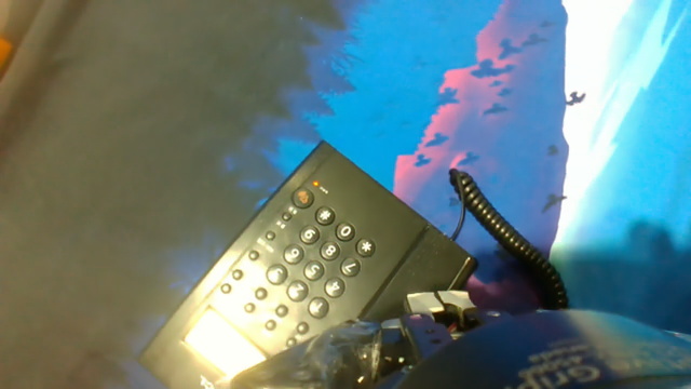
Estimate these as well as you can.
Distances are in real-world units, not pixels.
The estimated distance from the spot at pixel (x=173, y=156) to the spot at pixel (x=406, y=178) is 18.4 centimetres.
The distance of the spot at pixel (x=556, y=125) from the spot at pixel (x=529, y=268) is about 11.0 centimetres.
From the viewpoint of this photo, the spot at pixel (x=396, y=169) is 37.7 centimetres away.
